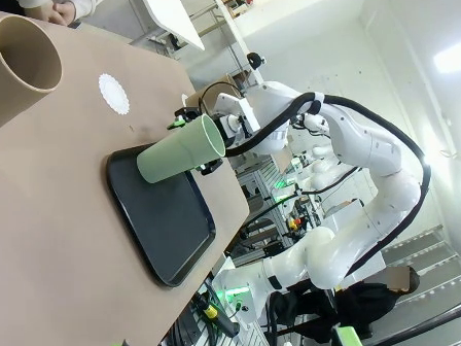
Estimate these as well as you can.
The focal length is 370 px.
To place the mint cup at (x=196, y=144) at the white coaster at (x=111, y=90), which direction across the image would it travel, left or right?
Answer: left
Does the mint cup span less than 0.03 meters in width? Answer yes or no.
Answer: no
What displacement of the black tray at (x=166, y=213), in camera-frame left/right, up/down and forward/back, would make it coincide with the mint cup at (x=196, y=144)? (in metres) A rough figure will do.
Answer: right 0.07, up 0.12, back 0.09
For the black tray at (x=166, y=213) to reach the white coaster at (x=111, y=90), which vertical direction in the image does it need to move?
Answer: up
